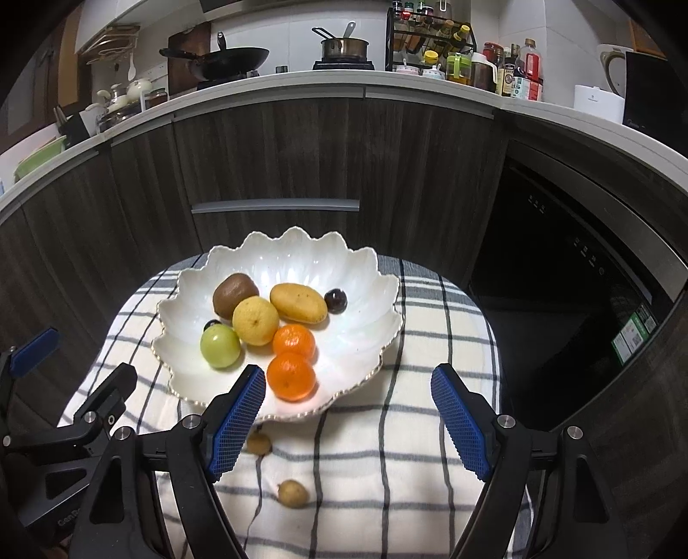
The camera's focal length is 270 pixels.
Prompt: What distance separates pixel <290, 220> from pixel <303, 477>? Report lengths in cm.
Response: 74.4 cm

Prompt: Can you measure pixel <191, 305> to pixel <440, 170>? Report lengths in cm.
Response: 69.7 cm

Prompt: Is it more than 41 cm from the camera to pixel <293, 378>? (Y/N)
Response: N

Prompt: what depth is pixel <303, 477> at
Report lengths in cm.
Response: 20.1 cm

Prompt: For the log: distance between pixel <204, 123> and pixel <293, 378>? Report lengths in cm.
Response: 78.4 cm

